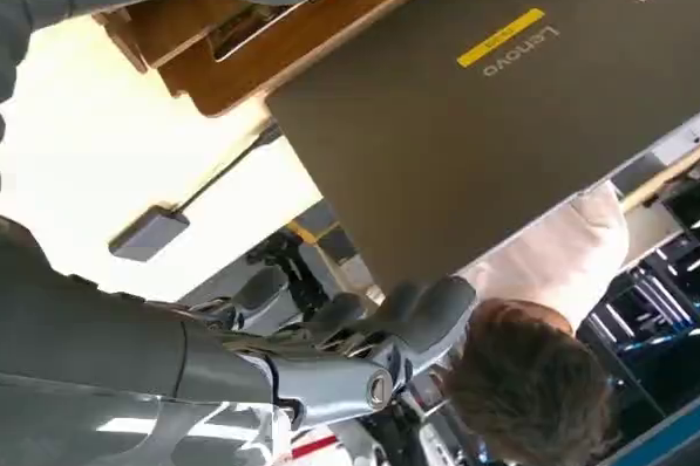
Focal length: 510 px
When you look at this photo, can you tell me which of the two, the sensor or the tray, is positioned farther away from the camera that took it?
sensor

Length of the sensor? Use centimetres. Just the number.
7.3

